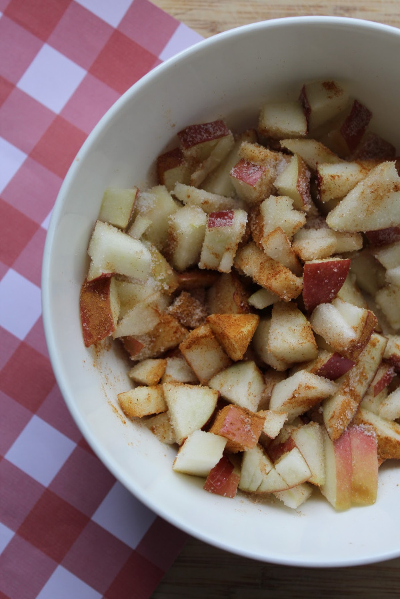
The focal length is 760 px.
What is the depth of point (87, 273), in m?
0.285
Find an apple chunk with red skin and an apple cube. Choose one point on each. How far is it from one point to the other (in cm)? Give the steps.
Apple chunk with red skin: pixel (99, 309), depth ≈ 28.1 cm
Apple cube: pixel (353, 387), depth ≈ 30.1 cm
Difference across the image ≈ 10.3 cm
Depth difference = 30.1 - 28.1 = 2.0 cm
Straight-line distance = sqrt(difference across the image^2 + depth difference^2) = sqrt(10.3^2 + 2.0^2) = 10.5 cm
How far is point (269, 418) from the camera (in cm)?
29.2
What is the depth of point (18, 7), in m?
0.332
